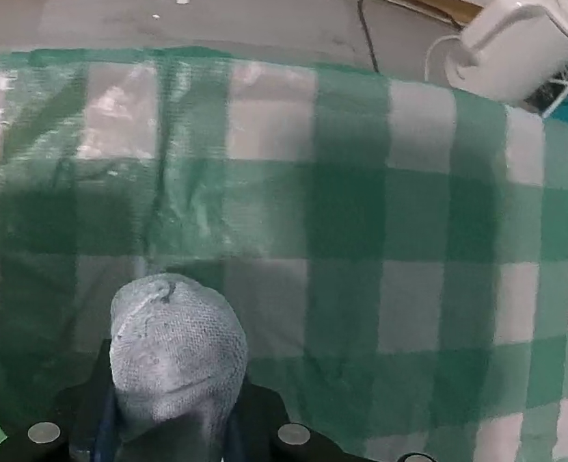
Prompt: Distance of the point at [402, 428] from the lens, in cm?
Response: 15.3

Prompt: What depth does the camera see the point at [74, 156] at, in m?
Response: 0.128

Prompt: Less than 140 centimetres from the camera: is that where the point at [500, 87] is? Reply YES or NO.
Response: YES.

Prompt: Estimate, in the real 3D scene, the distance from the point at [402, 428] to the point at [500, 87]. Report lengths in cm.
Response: 58.0

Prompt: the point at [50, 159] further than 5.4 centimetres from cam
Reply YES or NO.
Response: YES.

